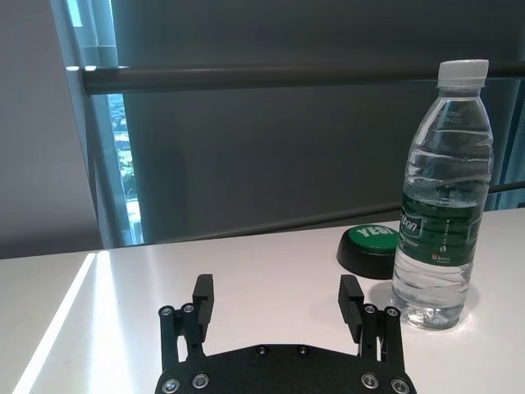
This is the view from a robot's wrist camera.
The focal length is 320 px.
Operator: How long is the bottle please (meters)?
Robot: 0.220 m
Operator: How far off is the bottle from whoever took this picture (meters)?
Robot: 0.239 m
